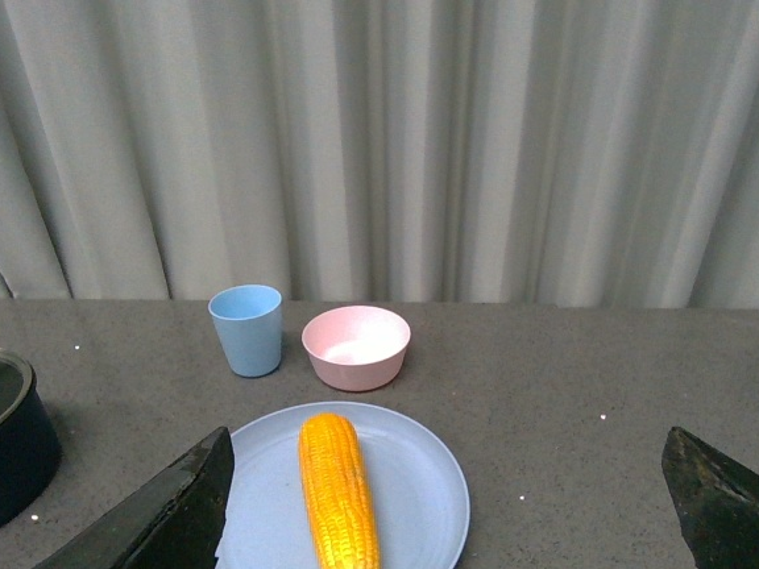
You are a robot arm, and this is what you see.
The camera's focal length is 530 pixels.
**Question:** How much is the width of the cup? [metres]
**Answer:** Roughly 0.068 m

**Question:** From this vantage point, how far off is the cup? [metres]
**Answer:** Roughly 0.542 m

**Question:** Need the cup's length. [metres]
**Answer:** Roughly 0.106 m

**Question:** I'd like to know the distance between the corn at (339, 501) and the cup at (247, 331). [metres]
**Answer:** Roughly 0.232 m

